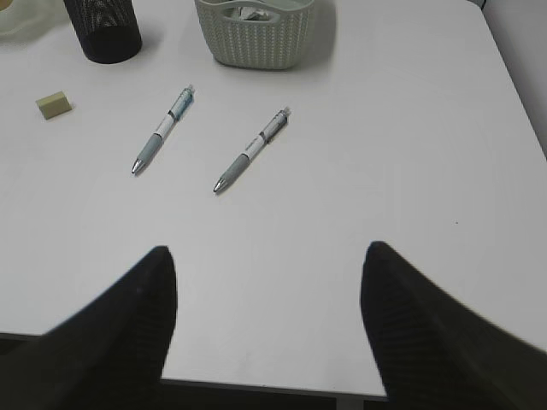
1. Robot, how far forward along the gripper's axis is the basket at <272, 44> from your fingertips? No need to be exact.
About 44 cm along the axis.
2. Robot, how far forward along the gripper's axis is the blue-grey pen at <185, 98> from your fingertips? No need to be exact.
About 41 cm along the axis.
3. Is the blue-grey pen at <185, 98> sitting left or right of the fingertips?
It's left for the blue-grey pen at <185, 98>.
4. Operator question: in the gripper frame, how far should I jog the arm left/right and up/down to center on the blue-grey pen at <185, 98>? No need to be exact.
It's 10 cm to the left and 4 cm down.
